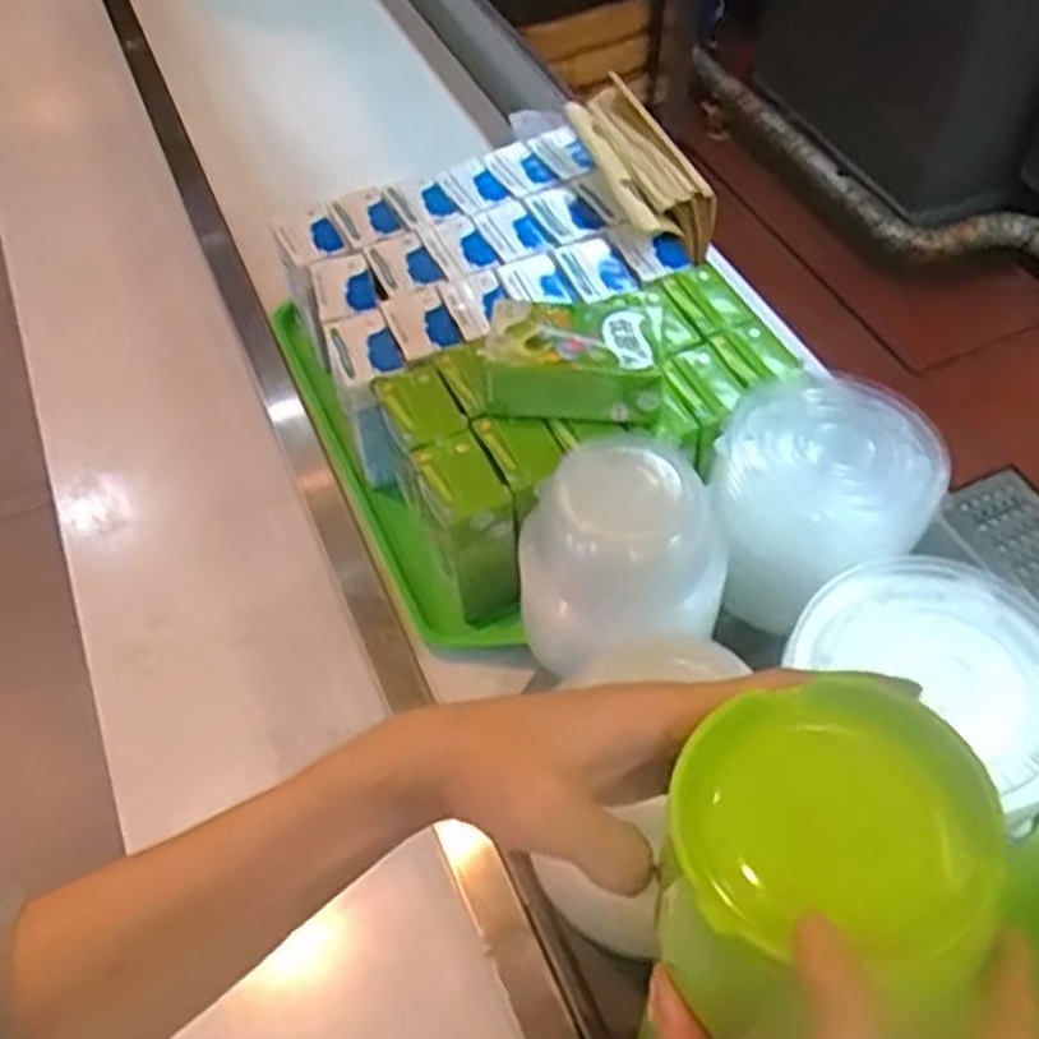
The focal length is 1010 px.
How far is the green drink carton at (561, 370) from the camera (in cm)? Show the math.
Edges: (483, 363), (659, 363)
Real size ≈ 10.8 cm
Size in pixels = 659 − 483 = 176 px
Depth = focal length × real size / size in pixels = 1010 × 10.8 / 176 = 62.0 cm
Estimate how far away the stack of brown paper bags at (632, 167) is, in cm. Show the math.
Edges: (569, 101), (701, 262)
Real size ≈ 15.1 cm
Size in pixels = √((701 − 569)² + (262 − 101)²) = 208 px
Depth = focal length × real size / size in pixels = 1010 × 15.1 / 208 = 73.3 cm
